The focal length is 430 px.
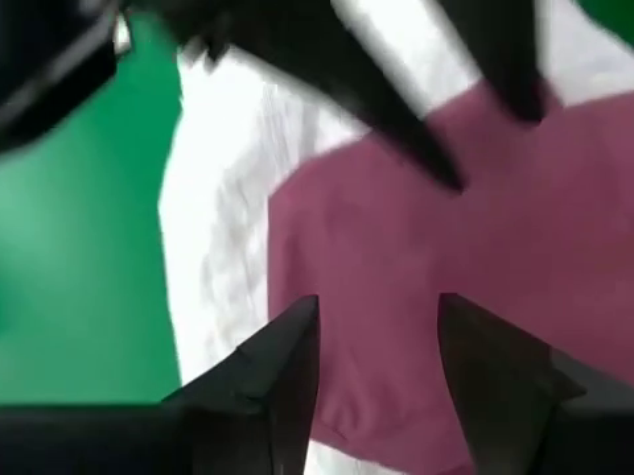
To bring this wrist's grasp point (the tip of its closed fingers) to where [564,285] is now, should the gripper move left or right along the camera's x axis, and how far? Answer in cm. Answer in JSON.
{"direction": "right", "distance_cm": 6.6}

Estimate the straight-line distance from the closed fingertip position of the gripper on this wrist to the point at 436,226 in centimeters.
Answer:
6.1

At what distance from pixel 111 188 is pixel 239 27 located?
0.25 meters

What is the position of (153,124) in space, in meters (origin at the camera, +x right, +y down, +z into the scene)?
(-0.114, -0.079, 0.305)

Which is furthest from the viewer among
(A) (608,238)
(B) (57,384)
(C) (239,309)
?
(B) (57,384)

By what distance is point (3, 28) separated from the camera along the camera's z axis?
0.206ft

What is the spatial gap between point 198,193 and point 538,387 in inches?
7.30

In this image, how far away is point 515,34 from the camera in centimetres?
10.4

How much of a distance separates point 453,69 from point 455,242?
80mm

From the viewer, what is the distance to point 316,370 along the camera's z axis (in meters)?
0.09

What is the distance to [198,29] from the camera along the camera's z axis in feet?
0.26

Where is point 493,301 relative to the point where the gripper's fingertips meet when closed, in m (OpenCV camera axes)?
(0.044, 0.003, 0.035)

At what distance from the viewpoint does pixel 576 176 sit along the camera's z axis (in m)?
0.14

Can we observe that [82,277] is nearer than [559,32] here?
No

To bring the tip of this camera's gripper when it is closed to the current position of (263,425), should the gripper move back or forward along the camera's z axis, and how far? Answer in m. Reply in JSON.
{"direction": "back", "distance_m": 0.057}

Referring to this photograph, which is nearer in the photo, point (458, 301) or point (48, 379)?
point (458, 301)

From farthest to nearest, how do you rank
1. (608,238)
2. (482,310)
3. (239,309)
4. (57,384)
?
(57,384) → (239,309) → (608,238) → (482,310)

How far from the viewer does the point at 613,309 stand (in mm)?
130

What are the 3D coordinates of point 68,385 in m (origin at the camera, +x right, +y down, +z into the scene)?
(-0.143, 0.085, 0.252)

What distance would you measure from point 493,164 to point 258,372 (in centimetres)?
12.6

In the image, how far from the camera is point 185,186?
0.22 meters

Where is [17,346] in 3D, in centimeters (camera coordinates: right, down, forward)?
(-18.5, 6.7, 27.2)

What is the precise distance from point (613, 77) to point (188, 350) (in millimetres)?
206

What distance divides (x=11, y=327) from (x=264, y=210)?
202mm

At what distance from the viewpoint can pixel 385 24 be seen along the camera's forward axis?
7.96 inches

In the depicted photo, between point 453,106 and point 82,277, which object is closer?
point 453,106

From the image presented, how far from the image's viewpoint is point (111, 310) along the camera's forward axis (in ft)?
0.86
